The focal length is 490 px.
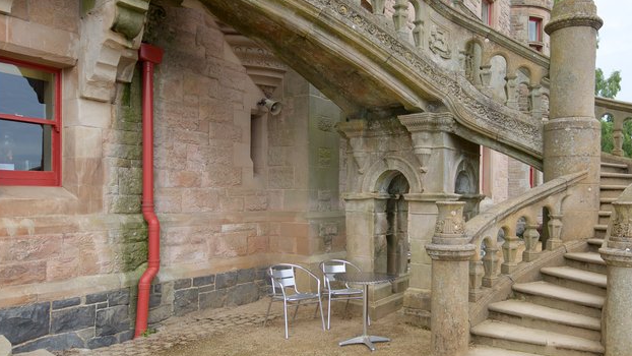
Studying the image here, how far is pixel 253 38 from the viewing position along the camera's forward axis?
19.9 ft

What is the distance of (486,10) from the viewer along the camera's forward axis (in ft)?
45.6

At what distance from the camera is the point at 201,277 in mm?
7159

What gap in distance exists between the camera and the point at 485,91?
6.33 meters

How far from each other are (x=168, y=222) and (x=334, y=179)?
270 cm

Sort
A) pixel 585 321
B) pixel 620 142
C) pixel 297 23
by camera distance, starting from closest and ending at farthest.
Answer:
pixel 585 321 < pixel 297 23 < pixel 620 142

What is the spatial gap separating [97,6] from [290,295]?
3.82 meters

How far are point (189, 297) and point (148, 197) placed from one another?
4.87 ft

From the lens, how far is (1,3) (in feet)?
17.1

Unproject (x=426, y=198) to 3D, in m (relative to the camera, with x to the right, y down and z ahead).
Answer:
(1.49, 0.28, 6.50)

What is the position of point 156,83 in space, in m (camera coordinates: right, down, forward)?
(-2.01, -1.24, 6.71)

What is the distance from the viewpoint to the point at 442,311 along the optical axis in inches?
169

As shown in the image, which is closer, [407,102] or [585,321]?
[585,321]

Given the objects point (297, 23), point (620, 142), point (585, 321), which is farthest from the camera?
point (620, 142)

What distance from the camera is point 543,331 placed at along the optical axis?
4545 millimetres

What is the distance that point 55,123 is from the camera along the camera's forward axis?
233 inches

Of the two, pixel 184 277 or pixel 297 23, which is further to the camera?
pixel 184 277

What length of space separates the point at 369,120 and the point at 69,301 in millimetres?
4130

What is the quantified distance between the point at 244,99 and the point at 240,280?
2.68 meters

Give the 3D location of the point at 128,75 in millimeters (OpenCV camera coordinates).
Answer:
(-2151, -1217, 6129)

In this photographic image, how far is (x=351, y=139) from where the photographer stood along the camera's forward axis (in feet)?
23.9

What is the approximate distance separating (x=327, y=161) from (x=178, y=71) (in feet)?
8.70
